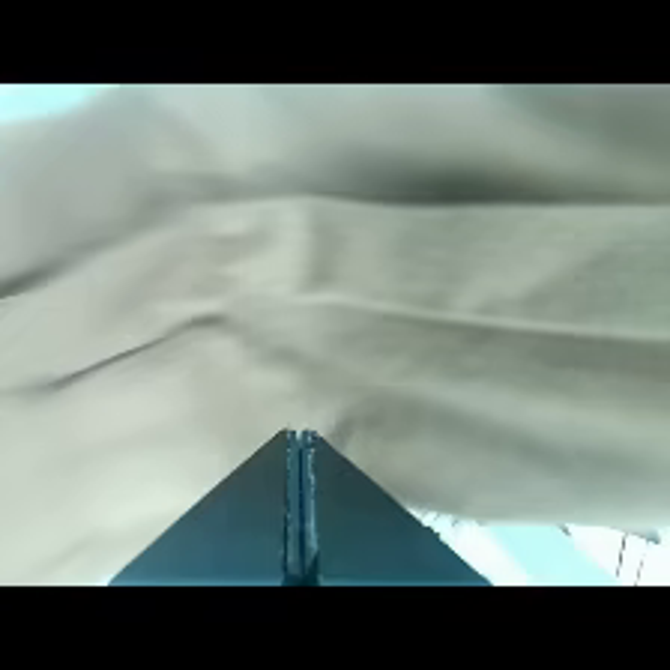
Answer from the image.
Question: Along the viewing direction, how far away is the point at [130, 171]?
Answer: 0.239 m.

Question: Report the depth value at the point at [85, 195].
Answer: 0.234 m.

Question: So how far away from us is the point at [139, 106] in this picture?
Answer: 0.230 m.

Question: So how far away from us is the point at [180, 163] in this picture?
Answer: 0.247 m.

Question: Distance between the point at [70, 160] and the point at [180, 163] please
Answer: 0.037 m.

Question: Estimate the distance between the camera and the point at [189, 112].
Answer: 0.240 m.

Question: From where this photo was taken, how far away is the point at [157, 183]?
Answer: 0.246 m.

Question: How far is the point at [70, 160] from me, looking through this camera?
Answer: 0.227 m.

